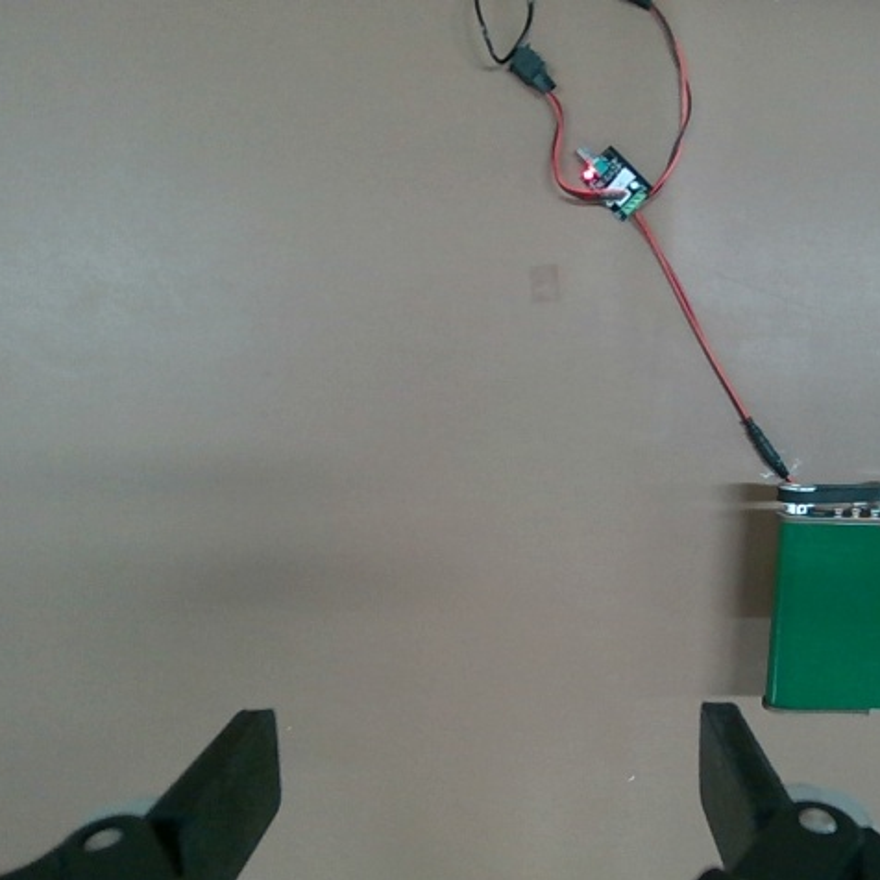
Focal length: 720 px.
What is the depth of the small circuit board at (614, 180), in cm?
57.2
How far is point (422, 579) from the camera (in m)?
0.606
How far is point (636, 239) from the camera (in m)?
0.576
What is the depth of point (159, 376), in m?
0.576
